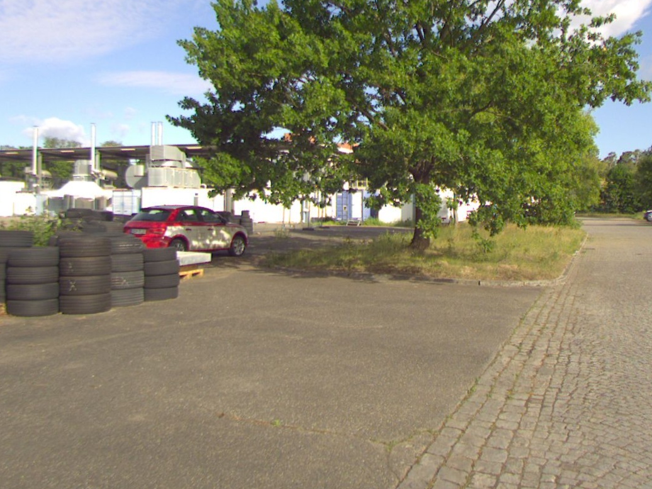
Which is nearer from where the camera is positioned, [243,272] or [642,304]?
[642,304]

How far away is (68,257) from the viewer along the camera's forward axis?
29.2 ft

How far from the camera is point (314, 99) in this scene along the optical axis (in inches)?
454

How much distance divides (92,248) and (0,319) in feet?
4.54

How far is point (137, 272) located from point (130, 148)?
55.8 m

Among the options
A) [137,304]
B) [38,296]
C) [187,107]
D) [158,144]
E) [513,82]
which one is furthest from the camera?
[158,144]

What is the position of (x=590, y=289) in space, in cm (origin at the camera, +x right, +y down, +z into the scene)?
(518, 85, 1194)

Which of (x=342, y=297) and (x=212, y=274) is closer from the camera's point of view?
(x=342, y=297)

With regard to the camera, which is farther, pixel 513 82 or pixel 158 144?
pixel 158 144

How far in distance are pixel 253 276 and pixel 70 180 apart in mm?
55584

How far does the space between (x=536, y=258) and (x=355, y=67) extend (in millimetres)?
6610

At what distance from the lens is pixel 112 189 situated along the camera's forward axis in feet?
196

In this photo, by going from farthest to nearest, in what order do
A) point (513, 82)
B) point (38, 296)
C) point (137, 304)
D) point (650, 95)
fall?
point (650, 95) → point (513, 82) → point (137, 304) → point (38, 296)

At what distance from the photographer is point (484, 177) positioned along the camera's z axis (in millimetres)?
11508

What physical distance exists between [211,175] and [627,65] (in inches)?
362

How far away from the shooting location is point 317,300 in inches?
388

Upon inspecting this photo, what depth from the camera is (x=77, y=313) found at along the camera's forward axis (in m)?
8.85

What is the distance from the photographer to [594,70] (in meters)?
12.9

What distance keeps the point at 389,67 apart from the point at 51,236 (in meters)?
6.57

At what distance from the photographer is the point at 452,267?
1353 centimetres

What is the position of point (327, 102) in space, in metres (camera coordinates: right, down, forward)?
(0.05, -2.71, 12.33)

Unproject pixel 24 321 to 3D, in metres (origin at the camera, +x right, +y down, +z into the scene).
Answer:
(-3.73, 0.90, 8.15)

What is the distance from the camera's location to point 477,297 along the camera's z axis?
10.4 m
